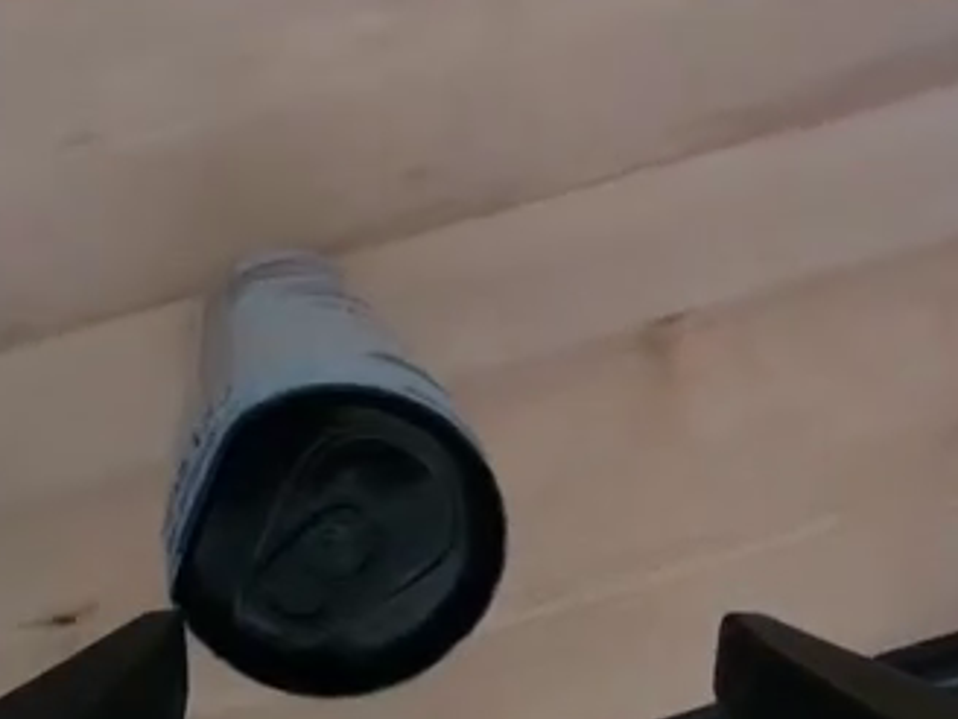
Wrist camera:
Q1. In the approach direction, what's the distance between the fingertips and the can seen at (337, 530)?
Options: 9.3 cm | 2.0 cm | 20.2 cm | 4.3 cm
A1. 4.3 cm

Q2. In this picture, the can seen at (337, 530) is left of the gripper or right?
Options: left | right
A2. left

